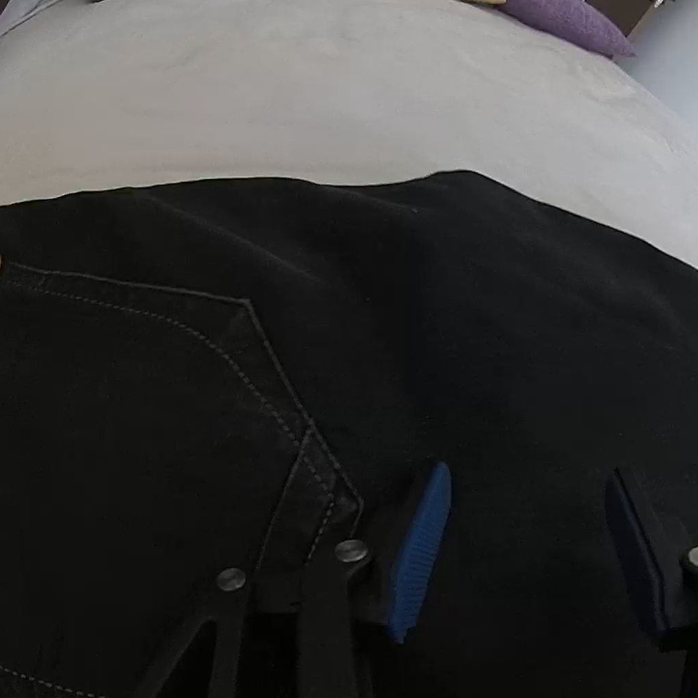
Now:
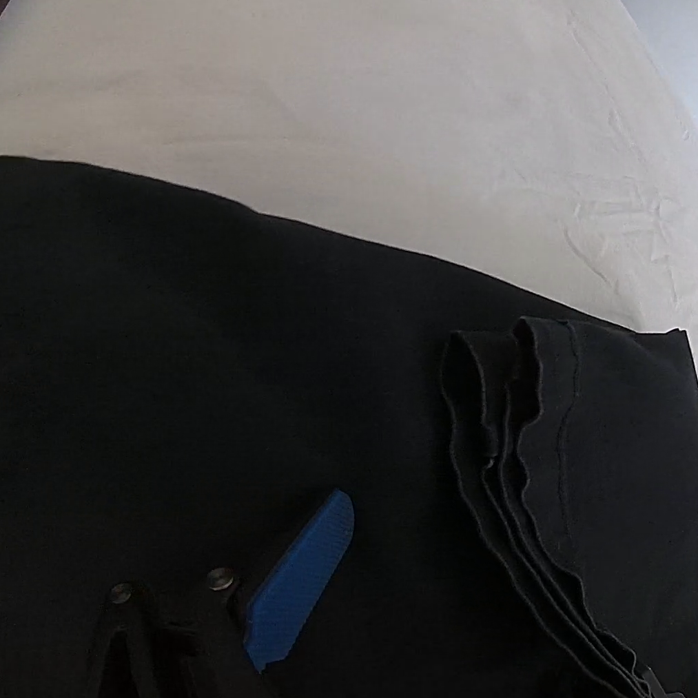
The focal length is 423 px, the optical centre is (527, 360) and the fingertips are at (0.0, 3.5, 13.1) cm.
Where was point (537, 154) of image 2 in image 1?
out of view
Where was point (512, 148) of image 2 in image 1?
[697, 237]
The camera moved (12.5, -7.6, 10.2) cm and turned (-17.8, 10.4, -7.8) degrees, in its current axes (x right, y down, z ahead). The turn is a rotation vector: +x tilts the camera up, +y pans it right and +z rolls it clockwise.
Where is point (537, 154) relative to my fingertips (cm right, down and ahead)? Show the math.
In image 1: out of view, so can't triangulate
Estimated depth ≈ 24.7 cm
Right of the camera ≈ 0.6 cm
Down from the camera ≈ -13.2 cm
From the fingertips = (right, down, depth) - fingertips = (0.6, -13.2, 24.7) - (0.0, 3.5, 13.1) = (0.6, -16.7, 11.6) cm
Between the fingers? no
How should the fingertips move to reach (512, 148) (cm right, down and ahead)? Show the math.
In image 1: (697, 237)
Lens distortion: too large to triangulate
Estimated depth ≈ 23.4 cm
Right of the camera ≈ -0.9 cm
Down from the camera ≈ -12.9 cm
From the fingertips = (right, down, depth) - fingertips = (-0.9, -12.9, 23.4) - (0.0, 3.5, 13.1) = (-0.9, -16.4, 10.3) cm
Between the fingers? no
